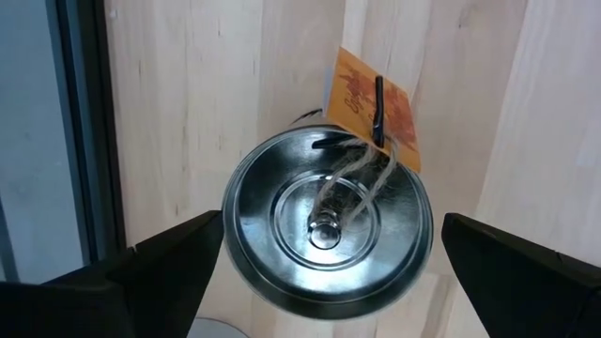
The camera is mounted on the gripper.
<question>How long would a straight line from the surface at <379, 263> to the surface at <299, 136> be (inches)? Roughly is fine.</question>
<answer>2 inches</answer>
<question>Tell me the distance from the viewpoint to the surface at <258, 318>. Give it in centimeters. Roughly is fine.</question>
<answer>Estimated at 23 centimeters.</answer>
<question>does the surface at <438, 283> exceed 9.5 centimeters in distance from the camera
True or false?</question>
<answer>true</answer>
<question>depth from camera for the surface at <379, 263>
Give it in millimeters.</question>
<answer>I'd say 112 millimeters.</answer>
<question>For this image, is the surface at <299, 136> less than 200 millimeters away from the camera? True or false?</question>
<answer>true</answer>
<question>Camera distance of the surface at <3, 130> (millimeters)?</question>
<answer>Roughly 212 millimeters.</answer>
